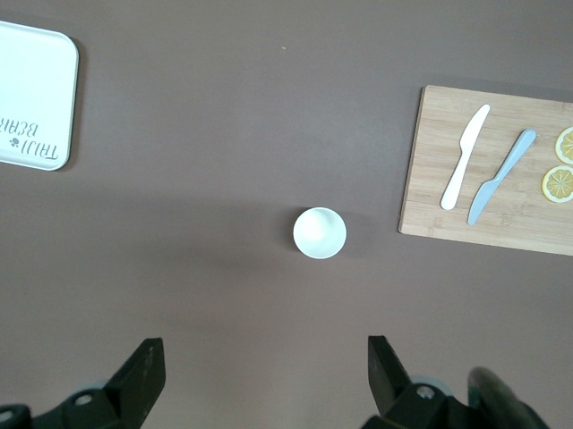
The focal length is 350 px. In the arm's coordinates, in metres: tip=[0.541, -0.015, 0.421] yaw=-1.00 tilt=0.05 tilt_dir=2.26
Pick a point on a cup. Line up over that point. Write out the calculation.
Cup: at (319, 231)
Going straight down, the gripper lands at: (290, 220)
Gap right in the image ≈ 0.047 m
Gap up in the image ≈ -0.017 m
Image right, in the arm's axes = (cos(yaw), sin(yaw)) = (cos(-1.00), sin(-1.00)) = (0.540, -0.841)
Image up, in the arm's axes = (-sin(yaw), cos(yaw)) = (0.841, 0.540)
Move = gap right × image right + gap up × image up = 0.047 × (0.540, -0.841) + (-0.017) × (0.841, 0.540) = (0.011, -0.049) m
Goal = tip + move = (0.541, -0.015) + (0.011, -0.049) = (0.552, -0.064) m
Distance to move = √(0.011² + (-0.049)²) = 0.050 m
Lined up before moving (within 0.02 m)? 0.050 ≥ 0.02, so no
